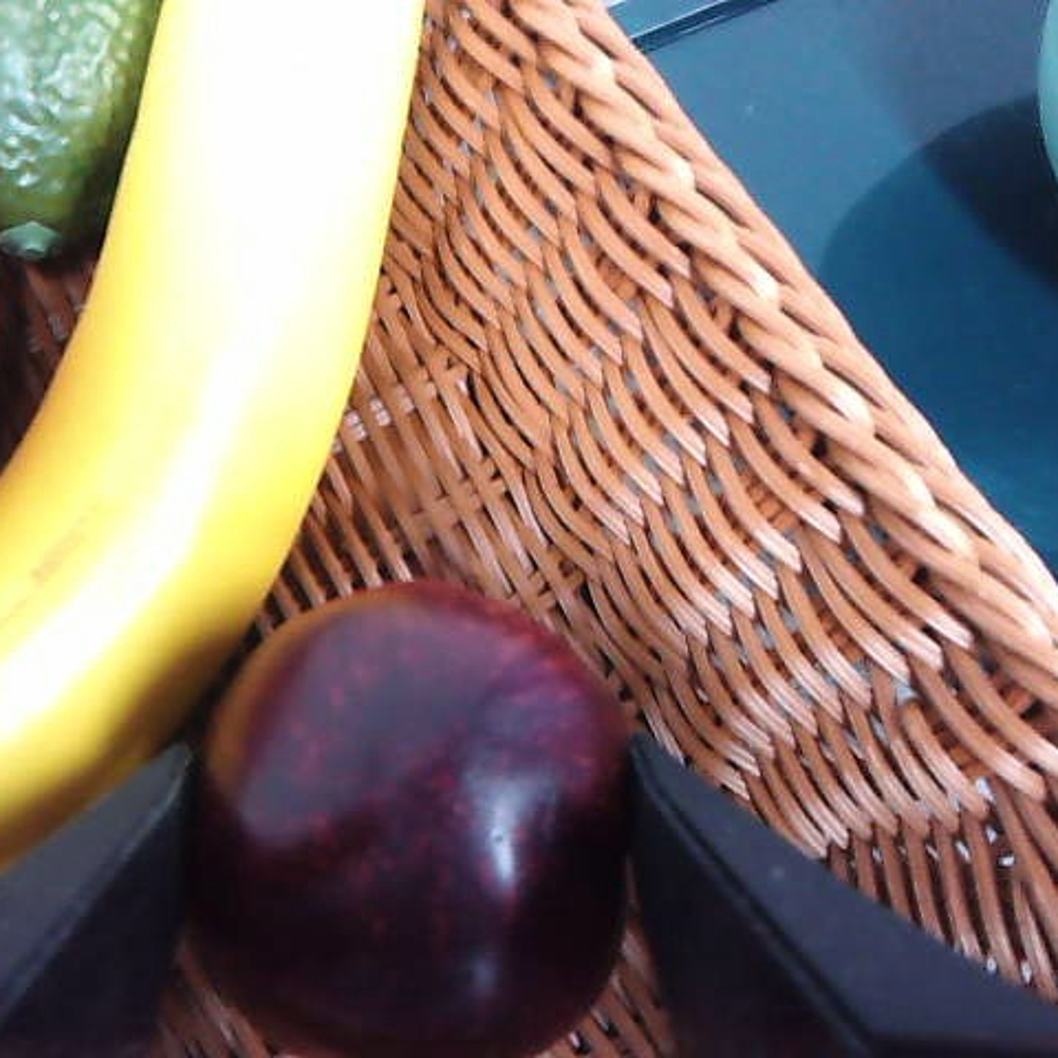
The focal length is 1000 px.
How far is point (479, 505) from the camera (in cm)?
18.2
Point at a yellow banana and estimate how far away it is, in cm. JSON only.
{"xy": [135, 488], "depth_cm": 12.9}
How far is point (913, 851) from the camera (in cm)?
13.7
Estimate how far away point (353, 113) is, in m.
0.144
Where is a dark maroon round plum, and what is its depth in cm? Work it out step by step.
Pixel: (408, 827)
Edge pixels: (189, 812), (627, 827)
Size in the image = √((627 - 189)² + (827 - 812)²) = 438 px
Actual size ≈ 4.7 cm
Depth = focal length · actual size / size in the image = 1000 · 4.7 / 438 = 10.7 cm
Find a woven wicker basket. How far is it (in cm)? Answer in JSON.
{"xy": [750, 508], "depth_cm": 14.3}
